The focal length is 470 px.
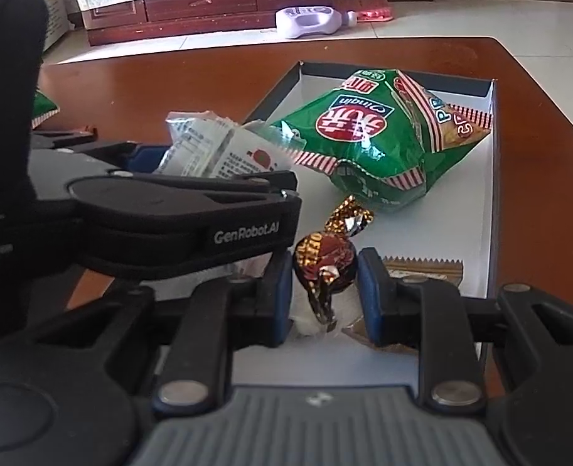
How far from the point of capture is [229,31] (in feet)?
6.228

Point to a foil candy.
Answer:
[322, 254]

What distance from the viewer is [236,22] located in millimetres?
1873

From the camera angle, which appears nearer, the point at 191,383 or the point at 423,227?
the point at 191,383

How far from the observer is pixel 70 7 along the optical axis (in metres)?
2.111

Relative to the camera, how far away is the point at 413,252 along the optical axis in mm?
266

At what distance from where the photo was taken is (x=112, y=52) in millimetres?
1864

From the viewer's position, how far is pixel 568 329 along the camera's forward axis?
0.075 m

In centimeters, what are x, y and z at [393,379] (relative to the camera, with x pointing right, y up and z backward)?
(4.9, -7.1, -21.1)

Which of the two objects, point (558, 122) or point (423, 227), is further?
point (558, 122)

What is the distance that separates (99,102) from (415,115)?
0.358 m

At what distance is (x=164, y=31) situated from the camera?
1.909 m

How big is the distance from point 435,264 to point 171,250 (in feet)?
0.480

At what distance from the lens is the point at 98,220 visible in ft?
0.417

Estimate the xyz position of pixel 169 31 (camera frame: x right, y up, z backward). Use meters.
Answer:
(-0.546, 0.884, -1.908)

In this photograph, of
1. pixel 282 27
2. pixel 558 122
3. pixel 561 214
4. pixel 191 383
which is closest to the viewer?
pixel 191 383

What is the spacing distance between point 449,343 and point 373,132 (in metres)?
0.184

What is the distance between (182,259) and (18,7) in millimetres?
86
